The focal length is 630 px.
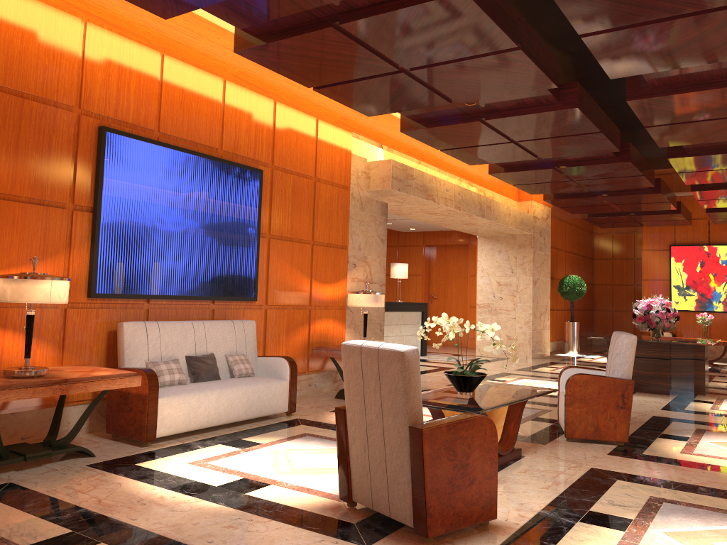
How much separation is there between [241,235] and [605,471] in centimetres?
410

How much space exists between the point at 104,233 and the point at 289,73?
86.9 inches

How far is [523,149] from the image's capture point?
856cm

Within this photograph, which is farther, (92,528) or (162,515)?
(162,515)

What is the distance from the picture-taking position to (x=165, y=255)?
19.2ft

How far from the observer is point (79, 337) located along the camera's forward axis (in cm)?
517

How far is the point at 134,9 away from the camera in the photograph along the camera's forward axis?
18.7ft

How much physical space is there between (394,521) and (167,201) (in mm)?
3713

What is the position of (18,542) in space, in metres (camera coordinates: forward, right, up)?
(2.96, -1.62, -1.39)

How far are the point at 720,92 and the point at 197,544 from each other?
5969 mm

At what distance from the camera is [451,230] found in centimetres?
1542

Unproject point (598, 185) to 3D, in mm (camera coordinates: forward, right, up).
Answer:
(10905, 4067, 1071)

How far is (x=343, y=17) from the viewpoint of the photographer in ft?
15.8

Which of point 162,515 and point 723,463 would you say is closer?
point 162,515

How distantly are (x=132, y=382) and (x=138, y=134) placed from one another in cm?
232

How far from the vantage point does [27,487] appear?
3777 millimetres

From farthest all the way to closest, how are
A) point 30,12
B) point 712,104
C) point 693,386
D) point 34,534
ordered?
1. point 693,386
2. point 712,104
3. point 30,12
4. point 34,534

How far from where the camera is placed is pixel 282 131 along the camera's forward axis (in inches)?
289

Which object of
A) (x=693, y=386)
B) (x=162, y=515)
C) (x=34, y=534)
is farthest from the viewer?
(x=693, y=386)

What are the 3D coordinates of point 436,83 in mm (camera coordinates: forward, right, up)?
(6047, 706, 1577)

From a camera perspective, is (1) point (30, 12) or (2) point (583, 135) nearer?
(1) point (30, 12)

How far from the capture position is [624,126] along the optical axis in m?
10.4

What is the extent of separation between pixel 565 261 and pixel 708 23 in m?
13.1
